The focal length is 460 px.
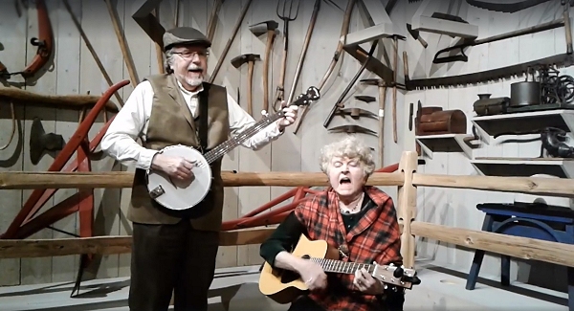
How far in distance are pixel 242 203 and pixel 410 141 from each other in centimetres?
156

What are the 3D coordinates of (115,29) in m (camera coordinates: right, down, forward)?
(-1.11, -0.81, 2.99)

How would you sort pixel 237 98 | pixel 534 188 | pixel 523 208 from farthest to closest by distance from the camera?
pixel 237 98 > pixel 523 208 > pixel 534 188

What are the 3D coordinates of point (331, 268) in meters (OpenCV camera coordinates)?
(0.15, 0.38, 1.56)

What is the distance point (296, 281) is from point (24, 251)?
1399 millimetres

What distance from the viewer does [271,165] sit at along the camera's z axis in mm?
3562

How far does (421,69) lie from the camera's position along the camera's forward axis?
3994 mm

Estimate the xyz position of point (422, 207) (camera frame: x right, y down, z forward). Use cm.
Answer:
(115, 44, 396)

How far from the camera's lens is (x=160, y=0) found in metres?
3.04

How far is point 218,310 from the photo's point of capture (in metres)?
2.50

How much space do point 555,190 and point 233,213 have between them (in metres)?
2.10

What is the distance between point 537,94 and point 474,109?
0.51m

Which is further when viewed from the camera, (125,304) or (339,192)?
(125,304)

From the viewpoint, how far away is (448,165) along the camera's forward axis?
12.2 ft

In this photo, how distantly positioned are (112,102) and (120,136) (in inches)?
54.9

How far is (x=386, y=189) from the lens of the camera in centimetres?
406

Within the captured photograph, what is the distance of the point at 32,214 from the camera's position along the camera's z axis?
2.65 meters

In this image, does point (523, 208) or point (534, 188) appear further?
point (523, 208)

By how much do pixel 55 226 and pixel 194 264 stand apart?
1.57 m

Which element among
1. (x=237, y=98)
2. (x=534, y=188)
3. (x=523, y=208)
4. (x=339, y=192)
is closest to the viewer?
(x=339, y=192)

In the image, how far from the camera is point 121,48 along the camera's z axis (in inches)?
120

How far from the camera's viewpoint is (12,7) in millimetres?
2758

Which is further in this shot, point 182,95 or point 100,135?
point 100,135
